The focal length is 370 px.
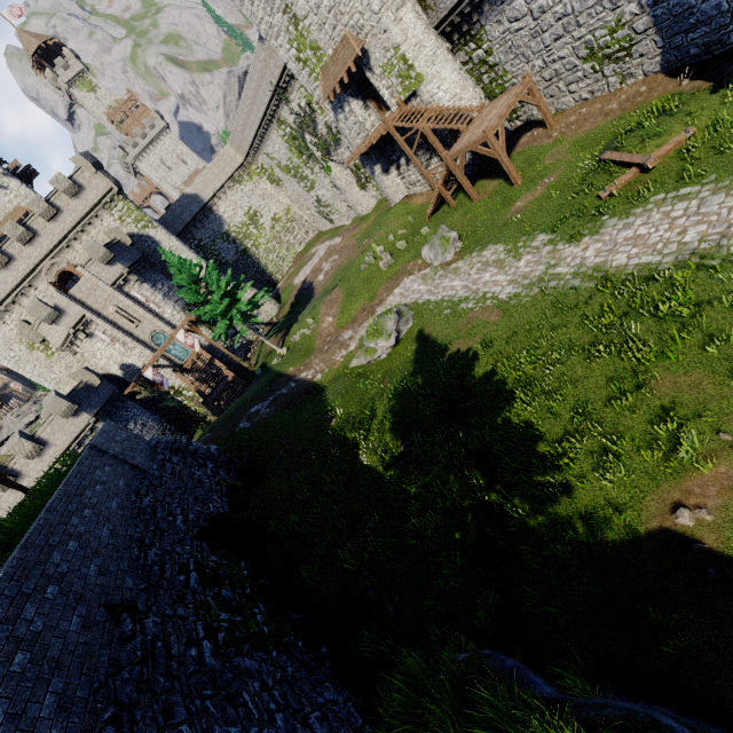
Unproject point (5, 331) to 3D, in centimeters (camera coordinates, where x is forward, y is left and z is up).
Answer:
(3416, 3368, 326)

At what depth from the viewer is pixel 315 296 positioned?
34.4 meters

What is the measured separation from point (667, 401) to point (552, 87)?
63.5ft

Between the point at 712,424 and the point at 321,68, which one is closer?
the point at 712,424

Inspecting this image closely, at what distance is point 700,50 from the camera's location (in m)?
13.7

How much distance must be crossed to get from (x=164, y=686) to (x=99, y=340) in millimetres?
36933

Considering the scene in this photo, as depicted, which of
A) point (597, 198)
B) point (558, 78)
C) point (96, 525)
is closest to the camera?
point (96, 525)

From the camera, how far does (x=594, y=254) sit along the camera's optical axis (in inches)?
482

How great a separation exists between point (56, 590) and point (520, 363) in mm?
12388

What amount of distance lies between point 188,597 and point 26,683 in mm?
3512

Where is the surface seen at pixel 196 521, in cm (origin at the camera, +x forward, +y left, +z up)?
(1166, 541, -494)

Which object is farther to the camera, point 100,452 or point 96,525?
point 100,452

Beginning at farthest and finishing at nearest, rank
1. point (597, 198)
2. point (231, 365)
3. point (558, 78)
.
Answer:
1. point (231, 365)
2. point (558, 78)
3. point (597, 198)

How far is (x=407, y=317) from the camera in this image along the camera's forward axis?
18.9m

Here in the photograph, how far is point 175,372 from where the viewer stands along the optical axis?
115 ft

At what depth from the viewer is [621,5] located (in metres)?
14.3

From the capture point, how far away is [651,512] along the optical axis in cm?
700

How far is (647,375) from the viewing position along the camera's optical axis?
28.2 feet

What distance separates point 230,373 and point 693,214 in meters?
28.6

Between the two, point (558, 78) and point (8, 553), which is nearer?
point (8, 553)

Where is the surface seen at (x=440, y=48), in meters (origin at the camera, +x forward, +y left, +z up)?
(20.56, -4.14, 17.83)

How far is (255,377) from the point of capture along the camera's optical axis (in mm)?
29828

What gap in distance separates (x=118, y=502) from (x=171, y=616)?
14.6 feet
